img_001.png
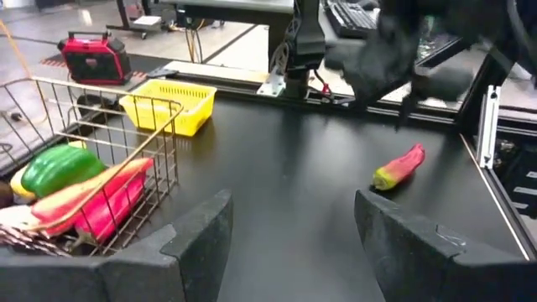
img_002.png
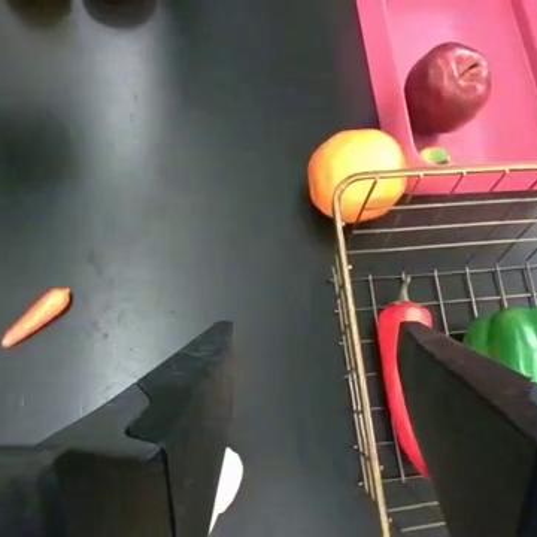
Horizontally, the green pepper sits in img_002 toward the right.
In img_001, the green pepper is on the left.
